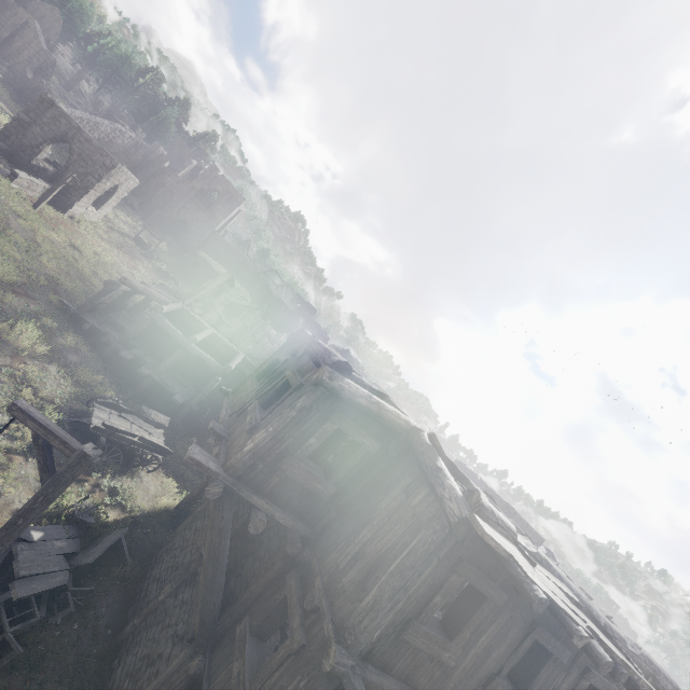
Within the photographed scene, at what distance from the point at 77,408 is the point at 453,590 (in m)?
14.1

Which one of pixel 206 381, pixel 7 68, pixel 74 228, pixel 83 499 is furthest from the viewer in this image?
pixel 7 68

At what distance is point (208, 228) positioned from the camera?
47250 mm

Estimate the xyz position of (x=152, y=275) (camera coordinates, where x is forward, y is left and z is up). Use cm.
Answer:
(3300, 1841, 665)

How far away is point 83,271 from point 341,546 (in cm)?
2401

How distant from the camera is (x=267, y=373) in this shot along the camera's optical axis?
33.2ft

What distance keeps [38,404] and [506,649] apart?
1497cm

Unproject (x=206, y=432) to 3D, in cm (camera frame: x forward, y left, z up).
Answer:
(2006, 806, -511)

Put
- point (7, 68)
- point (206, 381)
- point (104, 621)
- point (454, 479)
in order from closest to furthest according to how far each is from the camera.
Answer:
point (454, 479), point (104, 621), point (206, 381), point (7, 68)

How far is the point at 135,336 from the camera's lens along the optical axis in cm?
1905

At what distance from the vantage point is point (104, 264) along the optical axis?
25906mm

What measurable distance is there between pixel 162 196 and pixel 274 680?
52207 mm

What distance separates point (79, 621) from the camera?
841 centimetres

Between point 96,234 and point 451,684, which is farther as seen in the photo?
point 96,234

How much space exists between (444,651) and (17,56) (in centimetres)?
6106

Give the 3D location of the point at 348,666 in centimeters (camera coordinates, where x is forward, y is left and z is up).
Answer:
(476, -5, -444)

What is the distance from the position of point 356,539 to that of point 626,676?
4140 millimetres

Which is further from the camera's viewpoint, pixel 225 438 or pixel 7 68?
pixel 7 68

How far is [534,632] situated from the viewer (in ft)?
19.7

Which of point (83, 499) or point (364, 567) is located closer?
point (364, 567)

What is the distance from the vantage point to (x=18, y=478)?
380 inches

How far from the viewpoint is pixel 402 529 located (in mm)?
5699

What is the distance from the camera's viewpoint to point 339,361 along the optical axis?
6738mm
